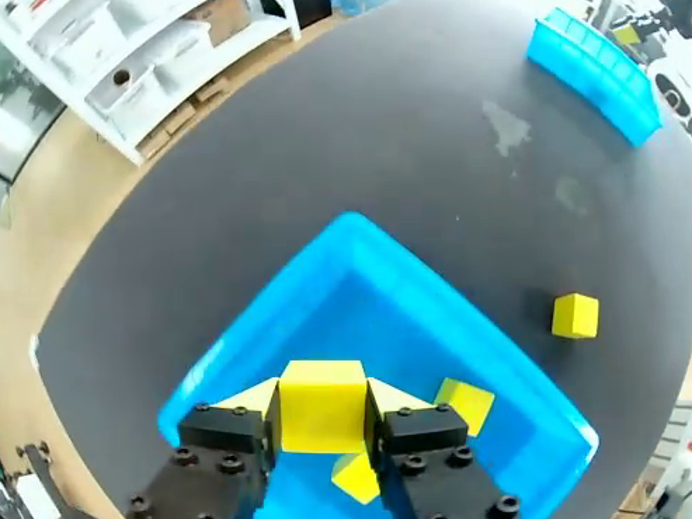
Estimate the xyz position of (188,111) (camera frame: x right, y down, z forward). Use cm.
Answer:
(-75.1, -73.9, 116.8)

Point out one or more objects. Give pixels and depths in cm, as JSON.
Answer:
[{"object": "yellow cube", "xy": [353, 476], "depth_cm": 14.8}]

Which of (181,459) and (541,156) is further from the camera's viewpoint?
(541,156)

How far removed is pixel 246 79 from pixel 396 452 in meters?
1.619

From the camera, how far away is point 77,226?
1.092 m

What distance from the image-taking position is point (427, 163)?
9.57 inches

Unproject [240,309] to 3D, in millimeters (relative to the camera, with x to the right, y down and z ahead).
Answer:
(-81, 38, 215)

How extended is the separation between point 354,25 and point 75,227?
5.482ft

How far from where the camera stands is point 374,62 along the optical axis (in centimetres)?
28.5

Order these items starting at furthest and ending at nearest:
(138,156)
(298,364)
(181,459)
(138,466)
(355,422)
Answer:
(138,156)
(138,466)
(298,364)
(355,422)
(181,459)

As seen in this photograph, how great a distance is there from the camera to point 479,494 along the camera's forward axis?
0.047 metres

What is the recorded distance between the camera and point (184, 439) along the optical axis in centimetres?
6.3

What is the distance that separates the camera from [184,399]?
0.431 ft

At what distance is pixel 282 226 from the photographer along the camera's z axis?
0.761ft

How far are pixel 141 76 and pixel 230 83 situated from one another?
19.58 inches

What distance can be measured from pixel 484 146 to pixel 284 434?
0.279 meters

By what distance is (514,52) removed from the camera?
0.296 meters

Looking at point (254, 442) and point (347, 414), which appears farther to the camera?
point (347, 414)
